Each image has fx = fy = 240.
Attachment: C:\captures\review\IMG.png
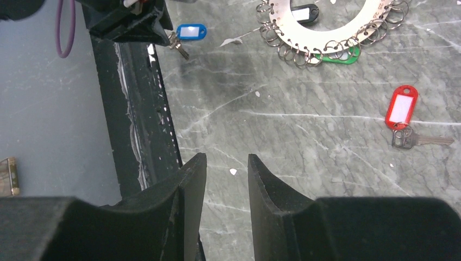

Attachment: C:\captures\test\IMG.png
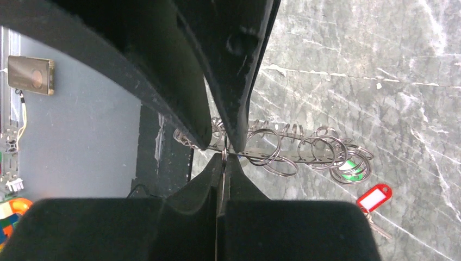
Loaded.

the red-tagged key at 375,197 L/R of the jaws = right
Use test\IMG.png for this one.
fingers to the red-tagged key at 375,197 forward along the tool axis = 0.05 meters
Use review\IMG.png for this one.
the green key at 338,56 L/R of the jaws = right
